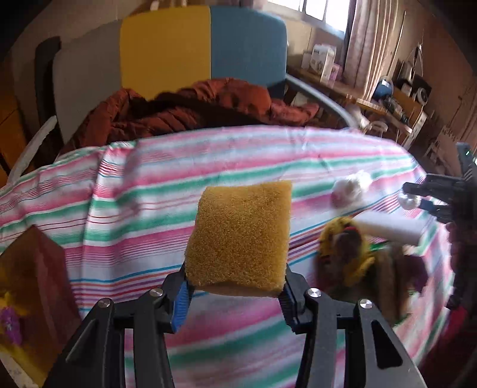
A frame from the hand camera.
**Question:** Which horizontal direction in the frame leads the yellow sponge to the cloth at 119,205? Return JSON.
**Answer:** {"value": "left"}

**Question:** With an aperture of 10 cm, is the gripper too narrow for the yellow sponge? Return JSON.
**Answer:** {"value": false}

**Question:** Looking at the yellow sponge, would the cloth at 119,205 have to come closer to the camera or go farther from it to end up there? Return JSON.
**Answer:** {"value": "closer"}

